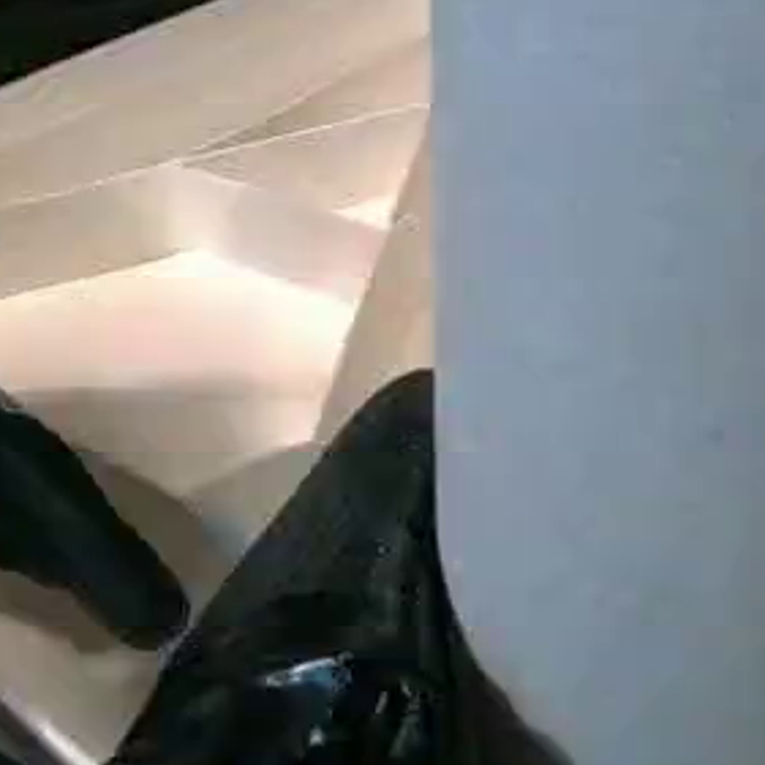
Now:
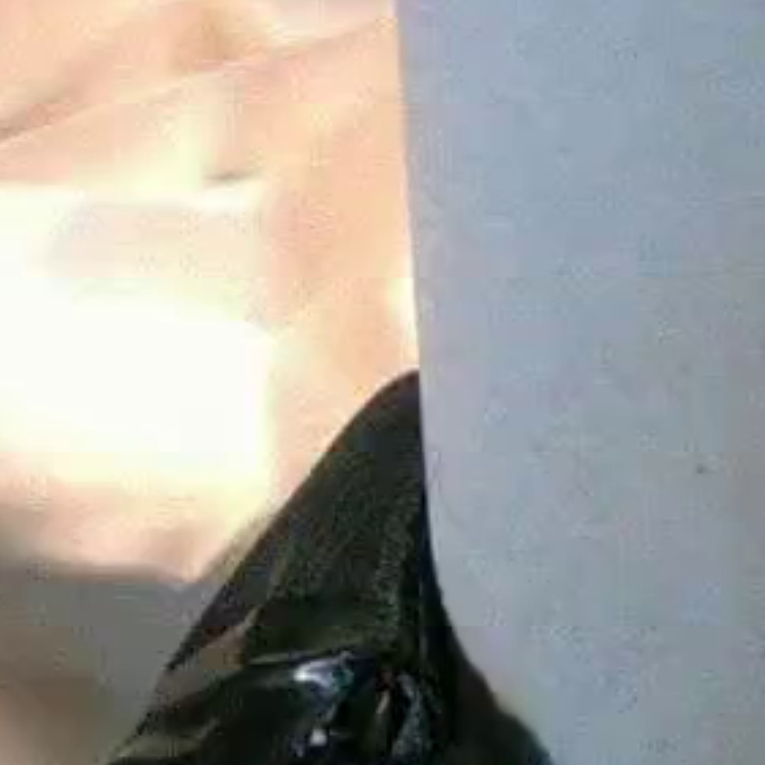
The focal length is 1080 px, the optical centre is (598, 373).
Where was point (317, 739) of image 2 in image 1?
on the gripper
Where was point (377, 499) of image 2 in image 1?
on the gripper
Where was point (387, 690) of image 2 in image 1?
on the gripper
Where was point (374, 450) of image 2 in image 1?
on the gripper
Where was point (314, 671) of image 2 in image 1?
on the gripper
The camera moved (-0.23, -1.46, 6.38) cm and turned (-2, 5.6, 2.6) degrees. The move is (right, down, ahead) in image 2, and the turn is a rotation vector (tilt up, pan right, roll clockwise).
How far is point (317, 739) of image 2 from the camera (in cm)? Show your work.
Match in image 1: it moves with the camera, so can't triangulate
Estimated depth ~ 6.5 cm
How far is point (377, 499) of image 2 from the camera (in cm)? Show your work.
Match in image 1: it moves with the camera, so can't triangulate
Estimated depth ~ 8.1 cm
